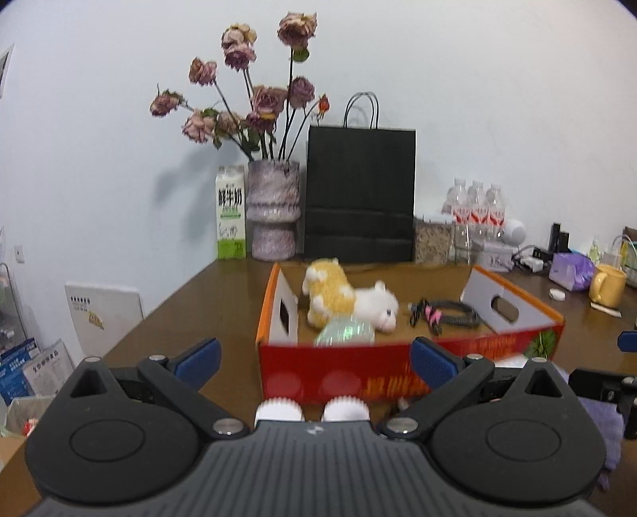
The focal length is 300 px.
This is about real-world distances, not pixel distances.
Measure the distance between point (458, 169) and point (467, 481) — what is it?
2.810 feet

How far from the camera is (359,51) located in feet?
2.166

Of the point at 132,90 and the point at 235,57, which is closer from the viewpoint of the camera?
the point at 235,57

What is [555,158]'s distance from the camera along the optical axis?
69.8 centimetres

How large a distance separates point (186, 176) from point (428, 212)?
698 mm

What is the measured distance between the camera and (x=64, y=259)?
2.856ft

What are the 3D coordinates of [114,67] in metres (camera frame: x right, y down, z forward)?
(-0.692, -0.684, 0.668)

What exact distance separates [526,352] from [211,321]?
1.328 ft

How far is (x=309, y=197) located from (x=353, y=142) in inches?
6.57

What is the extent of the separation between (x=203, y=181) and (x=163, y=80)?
14.77 inches

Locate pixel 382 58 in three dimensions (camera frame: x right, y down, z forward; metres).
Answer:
(0.184, -0.577, 0.663)

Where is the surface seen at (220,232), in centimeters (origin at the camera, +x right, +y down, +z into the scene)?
(-23.9, -8.6, 71.3)

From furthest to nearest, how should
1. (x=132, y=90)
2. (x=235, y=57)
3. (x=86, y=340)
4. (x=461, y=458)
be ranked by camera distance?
(x=86, y=340)
(x=132, y=90)
(x=235, y=57)
(x=461, y=458)

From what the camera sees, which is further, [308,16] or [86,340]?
[86,340]

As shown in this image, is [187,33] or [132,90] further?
[132,90]

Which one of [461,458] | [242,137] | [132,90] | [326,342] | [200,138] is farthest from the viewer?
[132,90]

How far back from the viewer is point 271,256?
71.9cm

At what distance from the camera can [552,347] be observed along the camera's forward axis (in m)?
0.248

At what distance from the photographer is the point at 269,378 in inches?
9.13

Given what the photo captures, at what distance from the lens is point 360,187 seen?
26.22 inches

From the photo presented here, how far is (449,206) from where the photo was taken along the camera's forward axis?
2.458 ft

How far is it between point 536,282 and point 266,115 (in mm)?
733

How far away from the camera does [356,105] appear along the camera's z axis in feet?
2.325
